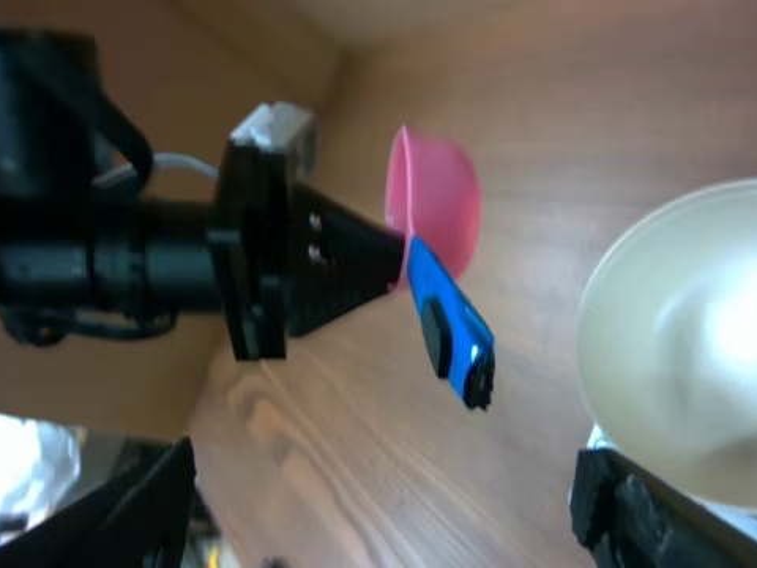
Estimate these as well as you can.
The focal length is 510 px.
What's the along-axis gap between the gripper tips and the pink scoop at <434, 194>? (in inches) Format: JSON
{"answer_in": 5.1}

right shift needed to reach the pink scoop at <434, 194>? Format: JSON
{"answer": true}

